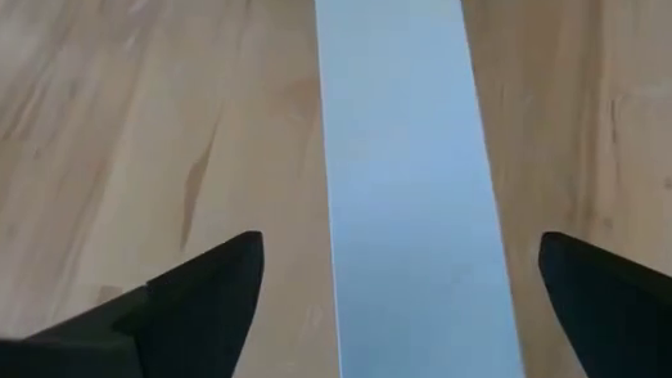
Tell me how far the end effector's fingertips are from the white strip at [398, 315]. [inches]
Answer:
0.6 inches.
